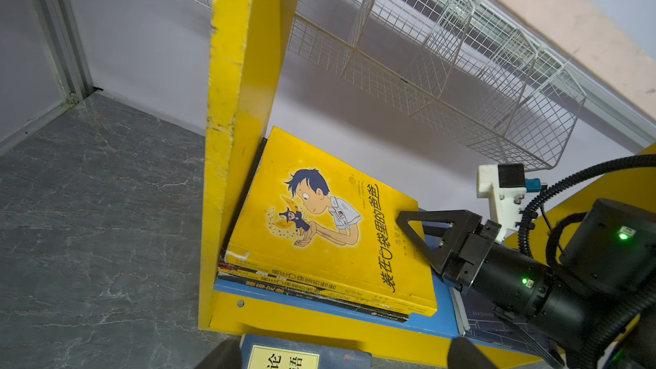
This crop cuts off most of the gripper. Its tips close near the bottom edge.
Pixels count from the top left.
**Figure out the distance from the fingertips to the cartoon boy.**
The cartoon boy sits 8 inches from the gripper's fingertips.

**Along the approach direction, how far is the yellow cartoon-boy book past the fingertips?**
Projected onto the approach axis, the distance from the fingertips to the yellow cartoon-boy book comes to 6 inches.

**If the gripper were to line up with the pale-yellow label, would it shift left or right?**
With respect to the fingers, the pale-yellow label is located on the left.

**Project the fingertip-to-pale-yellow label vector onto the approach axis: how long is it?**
Projected onto the approach axis, the distance from the fingertips to the pale-yellow label comes to 6 inches.

